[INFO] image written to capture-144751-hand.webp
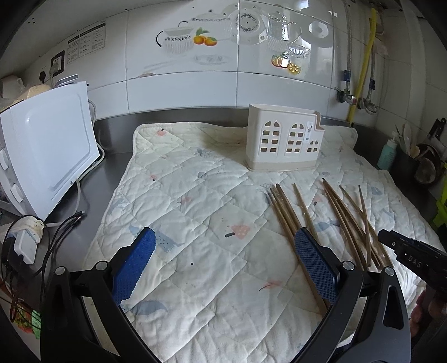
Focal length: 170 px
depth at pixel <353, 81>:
17.0 in.
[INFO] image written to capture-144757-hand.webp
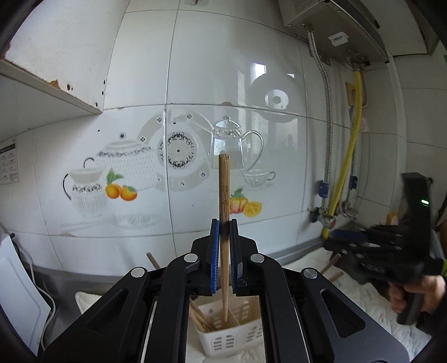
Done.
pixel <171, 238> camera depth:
13.0 in.
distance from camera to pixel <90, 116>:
9.1 in.
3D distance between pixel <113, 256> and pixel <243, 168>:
13.8 in.
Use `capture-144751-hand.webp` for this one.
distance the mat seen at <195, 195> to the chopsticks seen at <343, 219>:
11.0 in.
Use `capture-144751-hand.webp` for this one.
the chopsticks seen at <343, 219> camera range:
10.1 in.
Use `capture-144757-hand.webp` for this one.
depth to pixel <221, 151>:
13.0 in.
